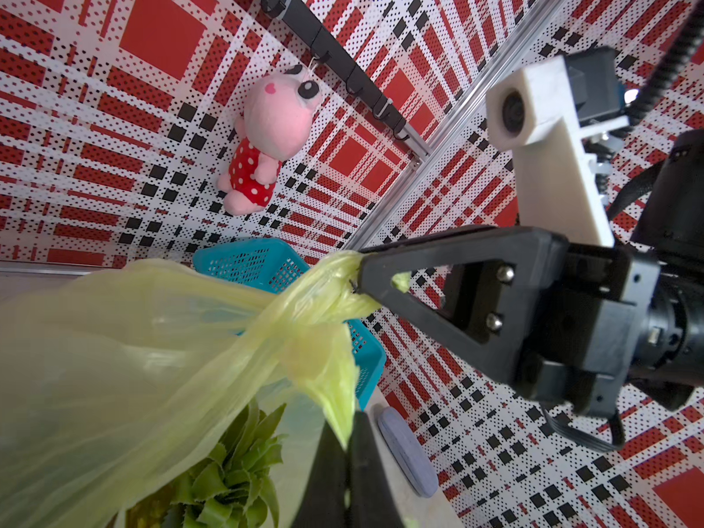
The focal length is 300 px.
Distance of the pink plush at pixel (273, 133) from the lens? 37.2cm
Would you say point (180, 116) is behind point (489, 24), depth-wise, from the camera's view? no
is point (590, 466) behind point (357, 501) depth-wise yes
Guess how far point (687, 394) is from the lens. 14.8cm
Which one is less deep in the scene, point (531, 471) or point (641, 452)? point (641, 452)
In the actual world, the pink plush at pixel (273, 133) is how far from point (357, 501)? 38.3cm
